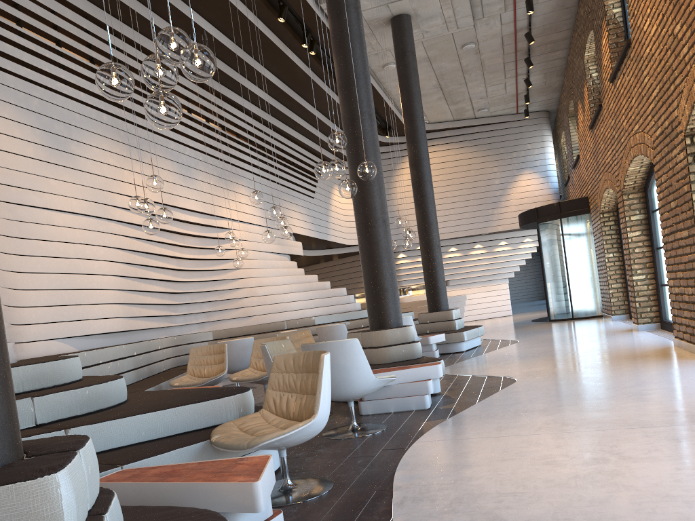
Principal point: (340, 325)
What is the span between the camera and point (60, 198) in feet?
22.3

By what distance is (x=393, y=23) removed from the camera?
1065cm

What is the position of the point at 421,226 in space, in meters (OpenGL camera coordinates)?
(1.45, 1.77, -10.71)

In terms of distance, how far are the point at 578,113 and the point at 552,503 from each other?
1292cm

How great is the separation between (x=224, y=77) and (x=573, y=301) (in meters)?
9.04

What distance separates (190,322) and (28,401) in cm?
729

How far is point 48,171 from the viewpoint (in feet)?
22.0

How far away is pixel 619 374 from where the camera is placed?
579cm

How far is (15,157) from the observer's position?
247 inches

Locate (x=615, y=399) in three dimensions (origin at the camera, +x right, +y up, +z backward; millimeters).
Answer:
(2138, -580, -4647)

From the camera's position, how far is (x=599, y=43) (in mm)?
9754

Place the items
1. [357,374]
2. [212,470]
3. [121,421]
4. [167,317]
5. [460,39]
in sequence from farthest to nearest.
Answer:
[460,39] → [167,317] → [357,374] → [121,421] → [212,470]

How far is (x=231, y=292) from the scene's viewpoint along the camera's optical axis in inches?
434

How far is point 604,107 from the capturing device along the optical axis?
396 inches

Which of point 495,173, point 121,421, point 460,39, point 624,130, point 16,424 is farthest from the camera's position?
point 495,173

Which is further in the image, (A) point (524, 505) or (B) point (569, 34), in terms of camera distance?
(B) point (569, 34)

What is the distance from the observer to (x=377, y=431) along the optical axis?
15.3 feet

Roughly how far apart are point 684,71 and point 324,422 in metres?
4.94

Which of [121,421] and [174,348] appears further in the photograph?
[174,348]

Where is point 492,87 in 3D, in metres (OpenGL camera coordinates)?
(3.94, 6.15, -15.51)

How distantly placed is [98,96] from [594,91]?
916cm

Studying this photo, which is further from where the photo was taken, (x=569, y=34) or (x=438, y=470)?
(x=569, y=34)

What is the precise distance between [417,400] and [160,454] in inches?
108
